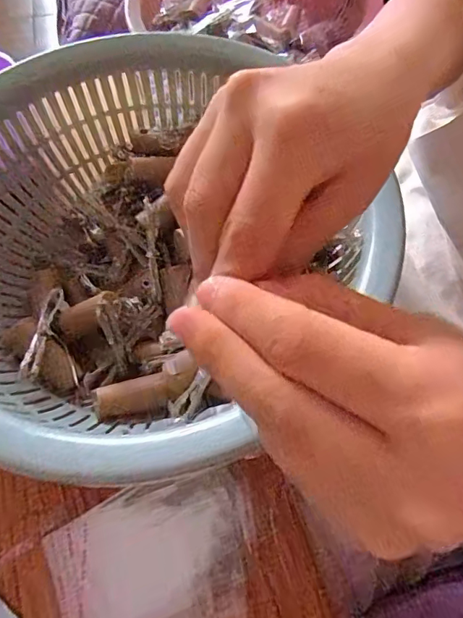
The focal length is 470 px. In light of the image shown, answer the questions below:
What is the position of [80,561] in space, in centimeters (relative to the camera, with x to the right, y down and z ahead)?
(-8.2, 13.3, 29.9)

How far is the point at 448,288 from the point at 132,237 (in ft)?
0.705

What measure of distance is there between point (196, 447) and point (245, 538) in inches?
4.66

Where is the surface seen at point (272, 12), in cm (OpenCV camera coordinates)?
(4.6, -33.7, 47.8)

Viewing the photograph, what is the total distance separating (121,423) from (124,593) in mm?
90

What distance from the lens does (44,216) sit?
355mm

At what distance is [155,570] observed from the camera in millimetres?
300

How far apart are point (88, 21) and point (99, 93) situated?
47.2 cm

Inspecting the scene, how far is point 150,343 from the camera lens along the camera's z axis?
31.1 cm

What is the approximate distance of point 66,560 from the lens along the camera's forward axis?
30.0 centimetres

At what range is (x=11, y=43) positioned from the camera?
1.532 metres

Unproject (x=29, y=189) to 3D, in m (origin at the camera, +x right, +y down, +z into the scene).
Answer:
(-0.147, -0.092, 0.343)

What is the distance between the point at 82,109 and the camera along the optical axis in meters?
0.337

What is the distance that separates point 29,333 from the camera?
0.299 m

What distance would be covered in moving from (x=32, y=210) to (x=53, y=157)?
4.3 centimetres

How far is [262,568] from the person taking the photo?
0.298m

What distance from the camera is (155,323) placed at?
31.4 cm

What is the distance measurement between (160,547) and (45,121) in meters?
0.287
